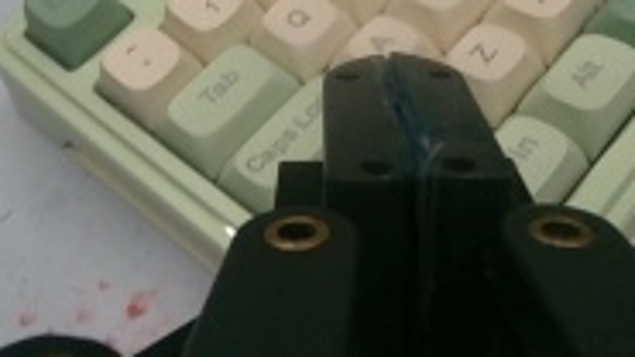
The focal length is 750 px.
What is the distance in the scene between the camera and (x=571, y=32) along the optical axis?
0.149 meters

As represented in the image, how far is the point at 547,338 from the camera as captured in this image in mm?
67

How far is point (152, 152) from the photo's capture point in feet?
0.507

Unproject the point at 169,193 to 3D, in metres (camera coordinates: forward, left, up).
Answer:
(0.151, 0.029, -0.003)

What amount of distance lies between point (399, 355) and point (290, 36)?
8.5 cm

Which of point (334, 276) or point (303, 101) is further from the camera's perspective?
point (303, 101)

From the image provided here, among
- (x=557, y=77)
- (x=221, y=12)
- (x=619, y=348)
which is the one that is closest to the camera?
(x=619, y=348)

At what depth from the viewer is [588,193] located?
134 mm

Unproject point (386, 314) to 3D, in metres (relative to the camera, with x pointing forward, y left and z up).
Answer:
(0.089, -0.008, -0.016)

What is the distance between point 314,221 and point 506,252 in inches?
0.82

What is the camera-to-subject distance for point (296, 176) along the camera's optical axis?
0.098 meters

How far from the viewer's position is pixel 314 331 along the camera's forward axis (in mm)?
65

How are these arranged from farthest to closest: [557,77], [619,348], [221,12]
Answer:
[221,12], [557,77], [619,348]

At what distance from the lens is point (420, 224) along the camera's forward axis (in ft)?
0.284

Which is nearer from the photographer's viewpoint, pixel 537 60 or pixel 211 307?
pixel 211 307

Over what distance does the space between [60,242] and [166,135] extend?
0.047 meters

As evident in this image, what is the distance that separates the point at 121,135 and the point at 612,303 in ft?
0.378

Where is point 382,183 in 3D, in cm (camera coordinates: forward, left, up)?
(8.6, -0.8, -0.1)

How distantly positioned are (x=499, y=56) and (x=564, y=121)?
1.8 cm

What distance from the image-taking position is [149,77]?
15.5cm

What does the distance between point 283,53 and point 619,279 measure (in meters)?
0.100

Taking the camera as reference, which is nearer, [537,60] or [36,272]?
[537,60]

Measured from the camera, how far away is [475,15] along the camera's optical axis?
15.6cm
